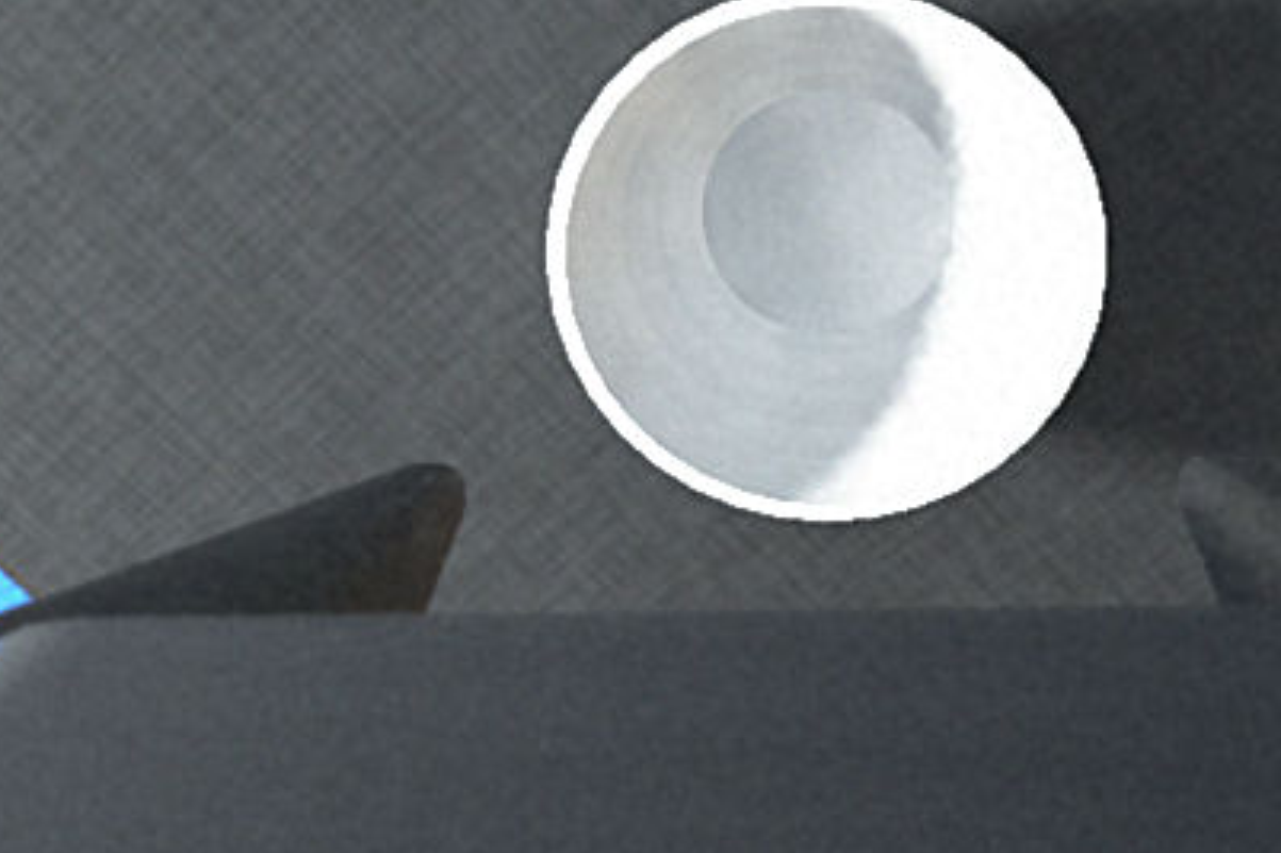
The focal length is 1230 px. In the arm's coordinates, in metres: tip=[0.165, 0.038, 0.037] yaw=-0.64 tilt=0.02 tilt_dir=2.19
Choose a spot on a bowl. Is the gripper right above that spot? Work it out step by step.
Bowl: at (825, 253)
Where the gripper would land: (832, 204)
Gap right in the picture ≈ -0.002 m
Gap up in the picture ≈ -0.011 m
Picture right, in the arm's axes = (cos(yaw), sin(yaw)) = (cos(-0.64), sin(-0.64)) = (0.802, -0.597)
Picture up, in the arm's axes = (-sin(yaw), cos(yaw)) = (0.597, 0.802)
Move = gap right × picture right + gap up × picture up = -0.002 × (0.802, -0.597) + (-0.011) × (0.597, 0.802) = (-0.008, -0.008) m
Goal = tip + move = (0.165, 0.038) + (-0.008, -0.008) = (0.157, 0.030) m
Length of the move = √((-0.008)² + (-0.008)²) = 0.011 m
Lined up (within 0.02 m)? 0.011 < 0.02, so yes
